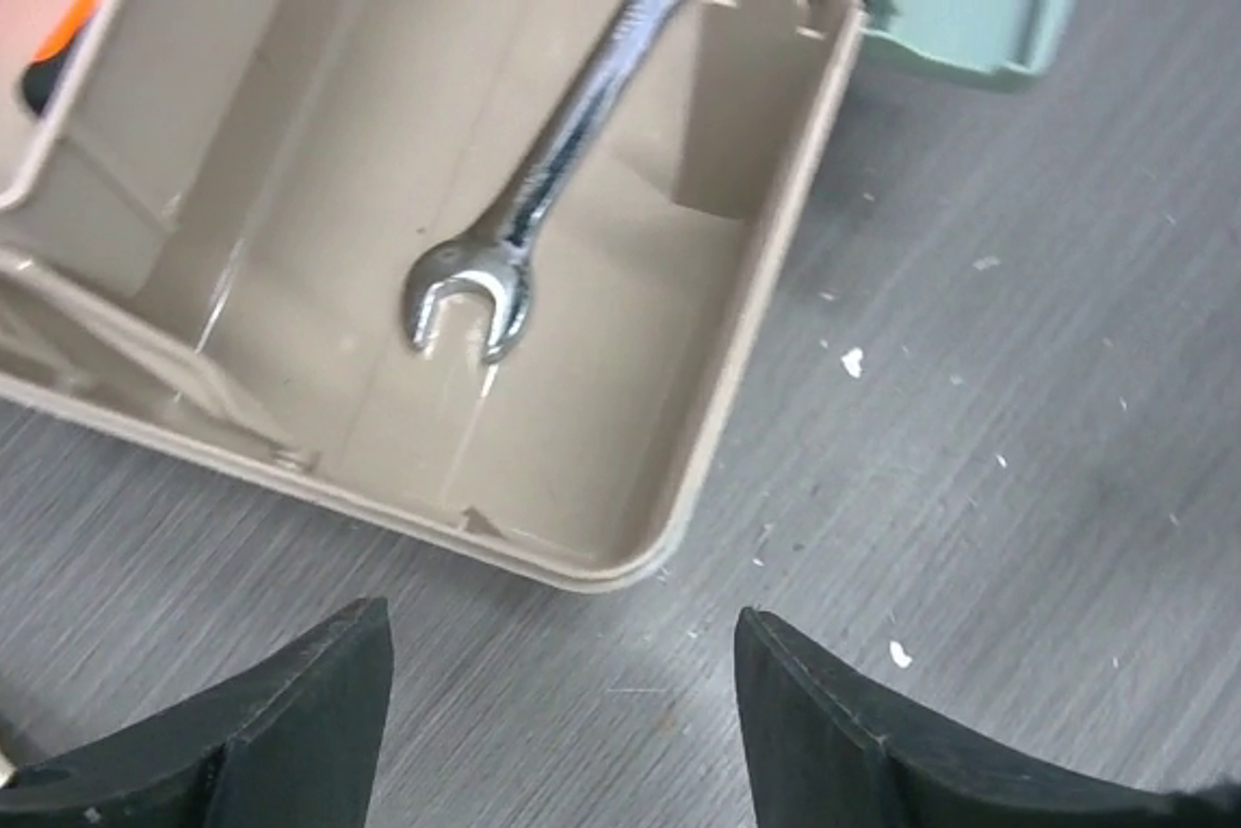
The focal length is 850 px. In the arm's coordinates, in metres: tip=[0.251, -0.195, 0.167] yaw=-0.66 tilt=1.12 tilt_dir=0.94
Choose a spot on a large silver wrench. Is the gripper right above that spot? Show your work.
Large silver wrench: at (481, 261)
Spot straight below the gripper: (595, 675)
Offset right in the picture ≈ -0.042 m
Offset up in the picture ≈ 0.150 m
Picture right, in the arm's axes = (cos(yaw), sin(yaw)) = (cos(-0.66), sin(-0.66)) = (0.790, -0.613)
Picture up, in the arm's axes = (-sin(yaw), cos(yaw)) = (0.613, 0.790)
Move = offset right · picture right + offset up · picture up = -0.042 · (0.790, -0.613) + 0.150 · (0.613, 0.790) = (0.059, 0.144) m
New position = tip + move = (0.251, -0.195) + (0.059, 0.144) = (0.310, -0.051) m
Distance to move = √(0.059² + 0.144²) = 0.156 m
Lined up (within 0.02 m)? 0.156 ≥ 0.02, so no
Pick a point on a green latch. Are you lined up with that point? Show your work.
Green latch: at (993, 44)
Spot straight below the gripper: (595, 675)
Offset right in the picture ≈ 0.112 m
Offset up in the picture ≈ 0.162 m
Picture right, in the arm's axes = (cos(yaw), sin(yaw)) = (cos(-0.66), sin(-0.66)) = (0.790, -0.613)
Picture up, in the arm's axes = (-sin(yaw), cos(yaw)) = (0.613, 0.790)
Move = offset right · picture right + offset up · picture up = 0.112 · (0.790, -0.613) + 0.162 · (0.613, 0.790) = (0.188, 0.059) m
New position = tip + move = (0.251, -0.195) + (0.188, 0.059) = (0.439, -0.136) m
Distance to move = √(0.188² + 0.059²) = 0.197 m
Lined up (within 0.02 m)? 0.197 ≥ 0.02, so no
